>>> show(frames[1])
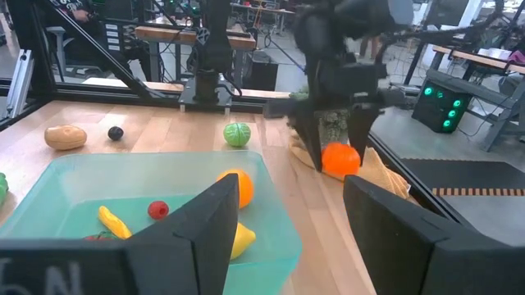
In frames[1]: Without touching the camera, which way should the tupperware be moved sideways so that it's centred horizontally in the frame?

right

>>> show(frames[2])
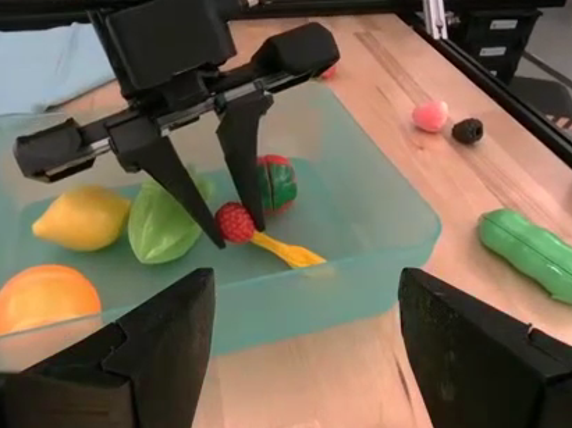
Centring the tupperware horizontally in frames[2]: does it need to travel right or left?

left

